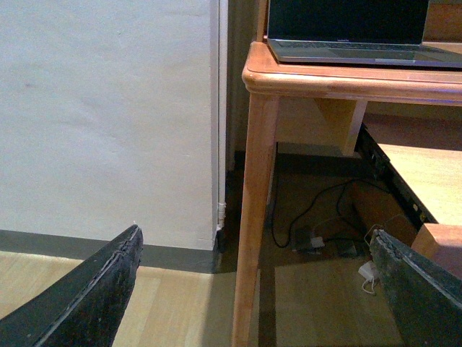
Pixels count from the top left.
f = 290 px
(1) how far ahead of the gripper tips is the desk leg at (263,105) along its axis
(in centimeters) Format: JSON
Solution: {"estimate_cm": 28.7}
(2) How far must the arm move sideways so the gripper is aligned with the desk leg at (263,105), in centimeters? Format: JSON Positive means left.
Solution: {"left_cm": -3.4}
